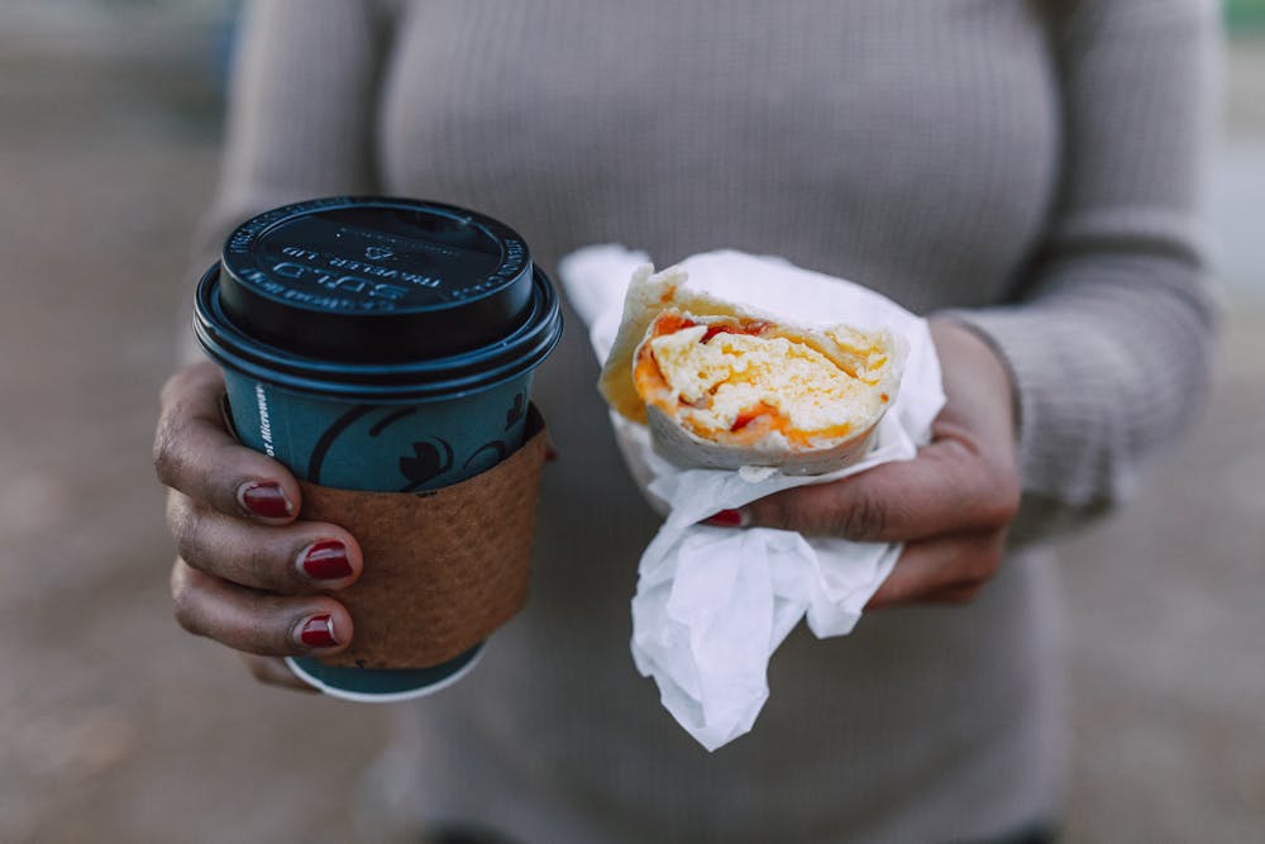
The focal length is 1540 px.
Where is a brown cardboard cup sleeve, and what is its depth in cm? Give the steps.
Location: (437, 558)
Endpoints: (325, 659), (545, 449)
Size in pixels = sqrt((545 - 325)**2 + (659 - 449)**2) = 304 px
Real size ~ 7.8 cm
Distance = focal length * real size / size in pixels = 1540 * 7.8 / 304 = 39.5 cm
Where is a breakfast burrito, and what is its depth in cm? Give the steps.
Location: (746, 381)
Endpoints: (612, 351), (886, 409)
Size in pixels = sqrt((886 - 612)**2 + (409 - 351)**2) = 280 px
Real size ~ 6.9 cm
Distance = focal length * real size / size in pixels = 1540 * 6.9 / 280 = 38.0 cm
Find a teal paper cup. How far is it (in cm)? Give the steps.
Location: (380, 361)
Endpoints: (364, 198), (410, 695)
Size in pixels = sqrt((410 - 364)**2 + (695 - 198)**2) = 499 px
Real size ~ 12.0 cm
Distance = focal length * real size / size in pixels = 1540 * 12.0 / 499 = 37.0 cm
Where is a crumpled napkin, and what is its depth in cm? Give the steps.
Location: (753, 567)
Endpoints: (726, 742), (764, 260)
Size in pixels = sqrt((764 - 726)**2 + (742 - 260)**2) = 483 px
Real size ~ 12.5 cm
Distance = focal length * real size / size in pixels = 1540 * 12.5 / 483 = 39.9 cm
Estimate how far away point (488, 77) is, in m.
0.484
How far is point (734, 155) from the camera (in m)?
0.486
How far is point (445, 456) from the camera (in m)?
0.379
